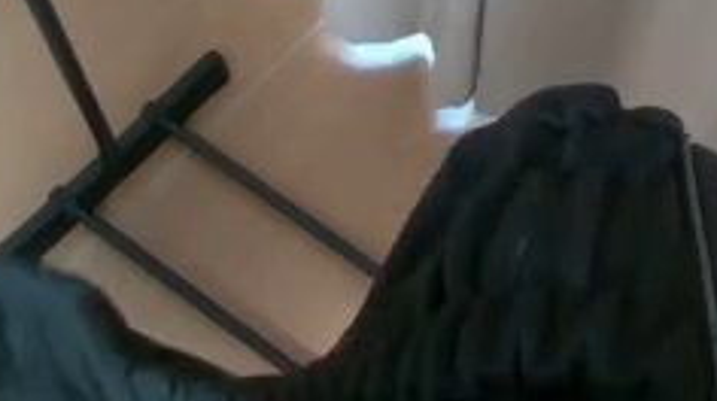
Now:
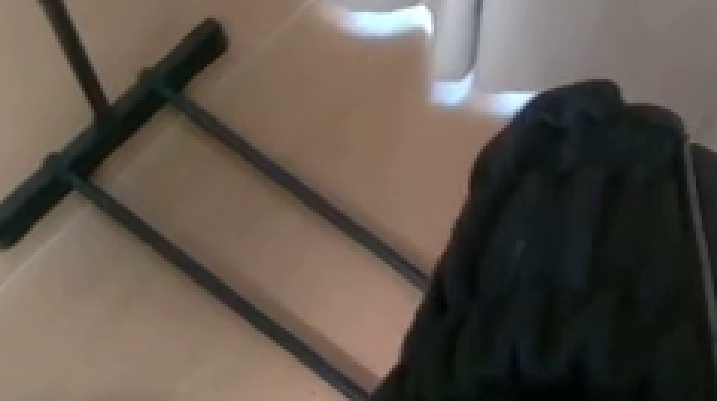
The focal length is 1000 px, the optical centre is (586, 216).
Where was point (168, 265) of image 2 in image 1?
[174, 295]
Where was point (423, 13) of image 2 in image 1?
[423, 41]
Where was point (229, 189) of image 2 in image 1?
[233, 219]
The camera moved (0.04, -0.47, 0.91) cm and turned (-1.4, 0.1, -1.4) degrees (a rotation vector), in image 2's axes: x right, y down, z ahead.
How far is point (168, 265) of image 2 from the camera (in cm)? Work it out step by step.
In image 1: (174, 295)
Lens distortion: small
Without the rotation = (174, 295) rotated by (1.4, -0.1, 1.4) degrees = (171, 260)
Shift in y = 260 - 265 = -5 px, too small to triangulate
Depth by eye ≈ 123.5 cm
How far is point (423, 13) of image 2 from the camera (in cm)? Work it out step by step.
In image 1: (423, 41)
Lens distortion: small
Without the rotation = (423, 41) rotated by (1.4, -0.1, 1.4) degrees = (425, 12)
Shift in x = 425 - 423 = 2 px, too small to triangulate
Depth by eye ≈ 144.5 cm
